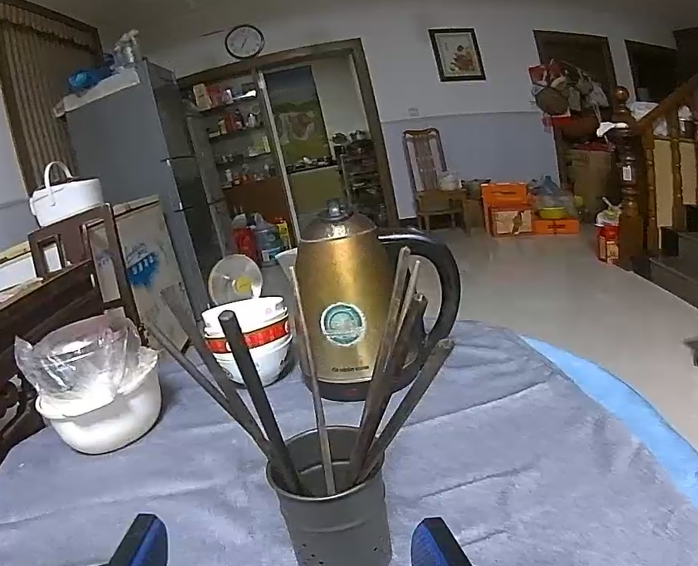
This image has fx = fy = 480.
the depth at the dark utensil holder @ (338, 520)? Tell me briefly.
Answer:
About 0.27 m from the camera.
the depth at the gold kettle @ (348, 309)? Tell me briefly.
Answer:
About 0.54 m from the camera.
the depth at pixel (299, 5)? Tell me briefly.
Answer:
About 4.12 m from the camera.
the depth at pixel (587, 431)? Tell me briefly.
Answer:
About 0.43 m from the camera.
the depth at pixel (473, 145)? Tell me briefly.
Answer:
About 4.61 m from the camera.
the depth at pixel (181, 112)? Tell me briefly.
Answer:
About 3.30 m from the camera.
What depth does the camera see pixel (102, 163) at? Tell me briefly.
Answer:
Around 2.72 m.
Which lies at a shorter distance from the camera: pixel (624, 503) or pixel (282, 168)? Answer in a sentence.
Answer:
Pretty sure it's pixel (624, 503).
